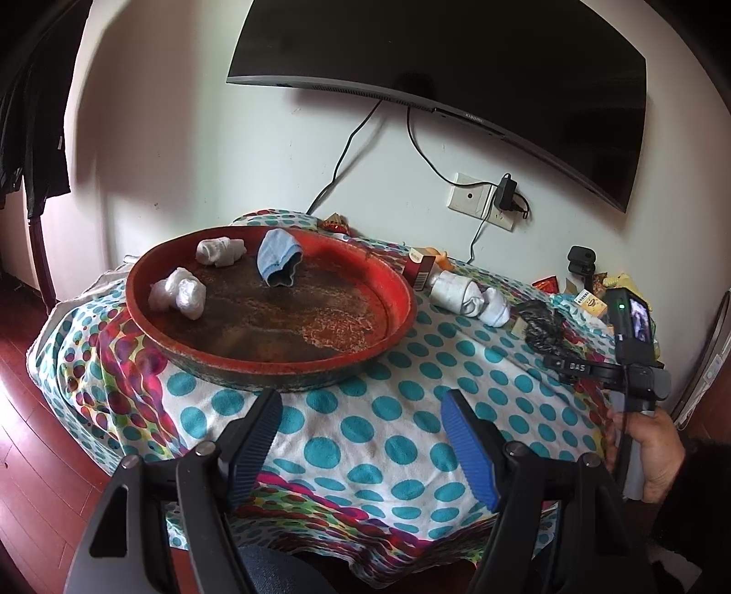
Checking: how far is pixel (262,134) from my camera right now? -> 51.5cm
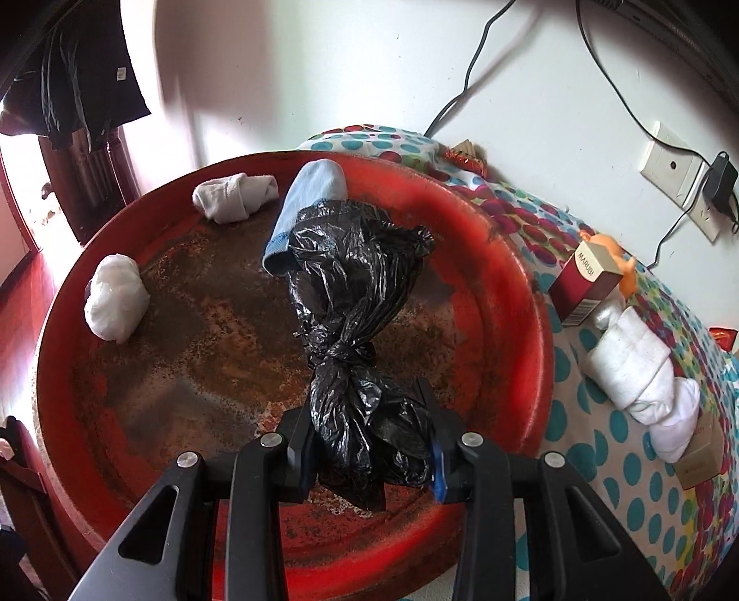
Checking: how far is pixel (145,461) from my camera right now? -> 10.0cm
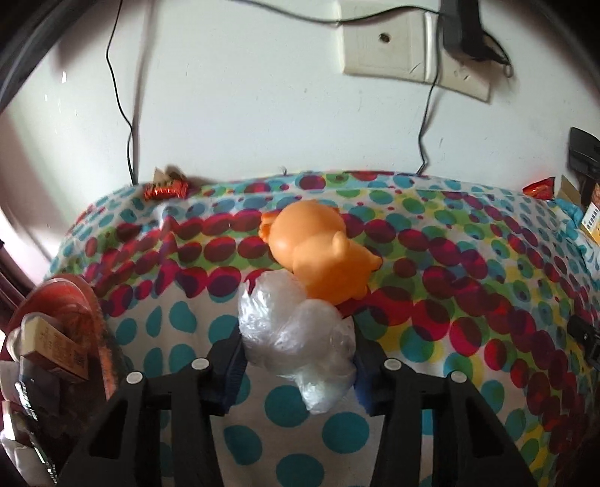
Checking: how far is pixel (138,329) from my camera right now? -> 14.6cm
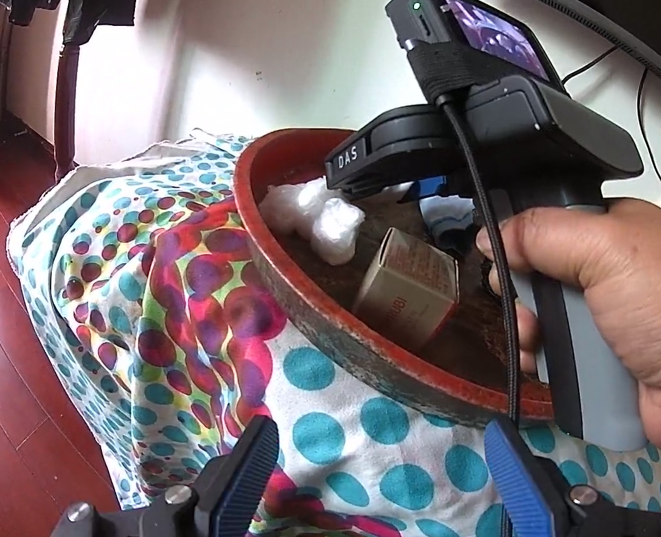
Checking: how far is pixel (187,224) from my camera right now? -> 23.2cm
